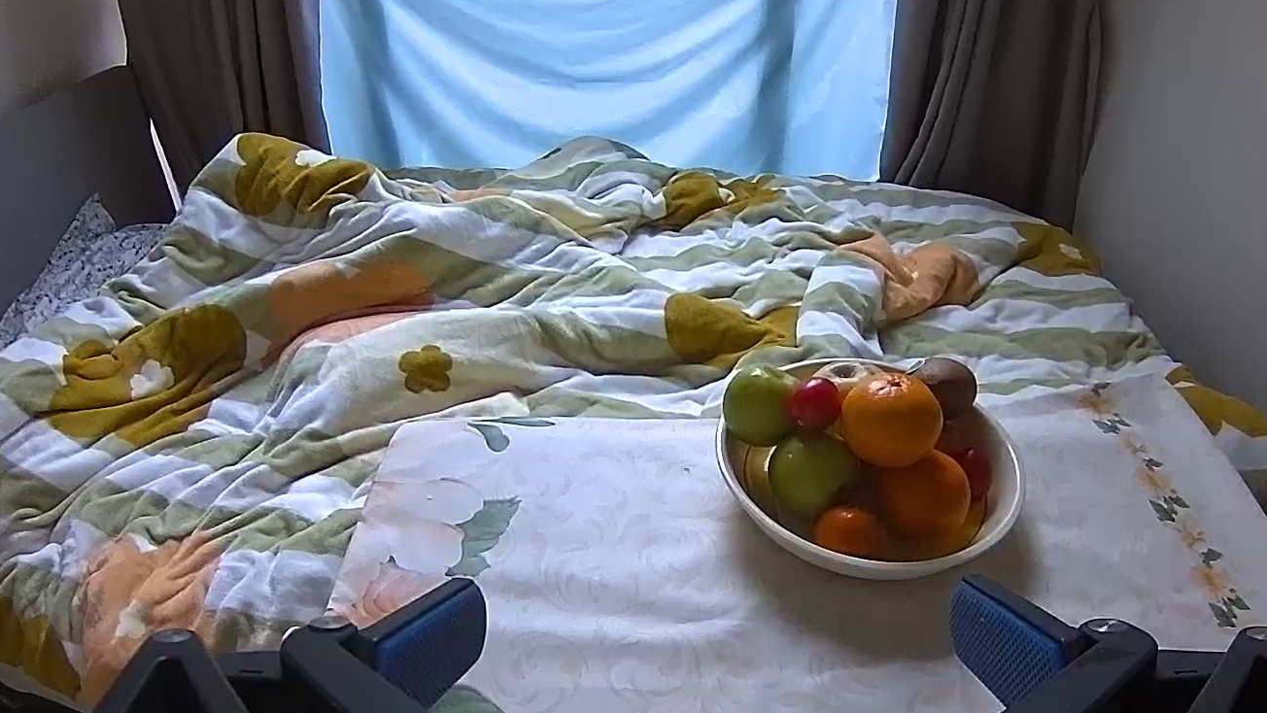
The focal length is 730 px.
More than 1.4 inches wide: is that true of the orange located at [891, 418]? True or false? true
The blanket located at [173, 453] or the orange located at [891, 418]: which one is farther away from the camera? blanket
what is distance between the orange located at [891, 418] and the bowl located at [1005, 501]
Use inches. 4.1
Estimate the distance from the camera to the bowl. Use inches. 16.3
